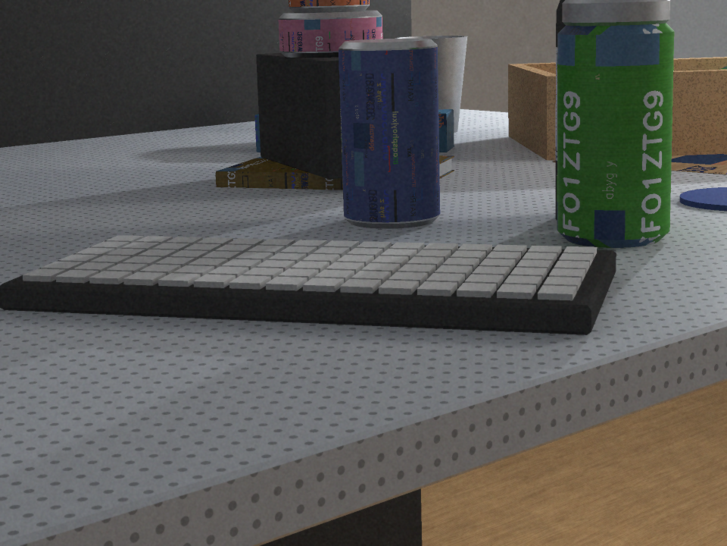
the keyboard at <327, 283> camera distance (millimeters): 632
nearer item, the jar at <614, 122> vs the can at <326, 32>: jar
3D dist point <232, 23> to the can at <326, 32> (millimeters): 570
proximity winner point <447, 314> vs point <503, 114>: point <447, 314>
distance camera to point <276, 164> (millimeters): 1104
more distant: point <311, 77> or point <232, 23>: point <232, 23>
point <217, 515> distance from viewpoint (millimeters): 431
